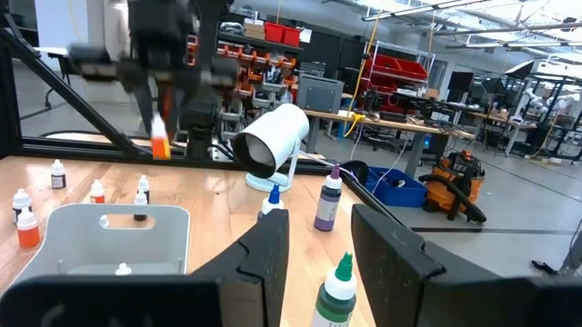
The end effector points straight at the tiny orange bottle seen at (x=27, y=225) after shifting 12.9 inches to the left and 5.3 inches down.
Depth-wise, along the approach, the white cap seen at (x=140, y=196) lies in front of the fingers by 11.9 inches.
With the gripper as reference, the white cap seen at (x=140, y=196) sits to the left.
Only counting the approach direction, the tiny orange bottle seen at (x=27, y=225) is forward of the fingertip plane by 8.1 inches.
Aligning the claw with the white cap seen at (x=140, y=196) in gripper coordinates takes 9.5 inches to the left and 5.7 inches down.
